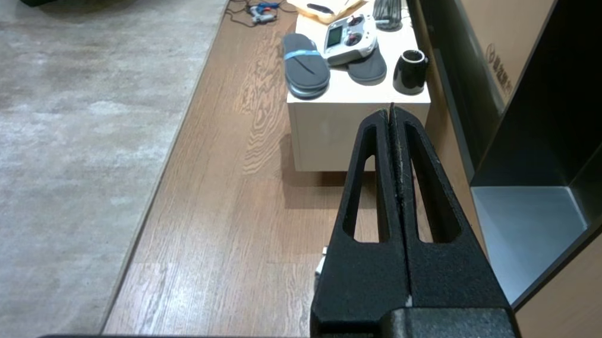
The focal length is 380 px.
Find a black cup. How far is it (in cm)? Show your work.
Location: (411, 68)
Edges: (406, 93), (414, 50)
Apparent size = sqrt((414 - 406)^2 + (93 - 50)^2) = 44 px
Real size: about 11.7 cm
Depth = focal length * real size / apparent size = 380 * 11.7 / 44 = 101.0 cm
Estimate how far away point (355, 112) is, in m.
1.032
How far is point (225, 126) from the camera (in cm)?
147.4
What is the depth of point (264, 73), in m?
1.695
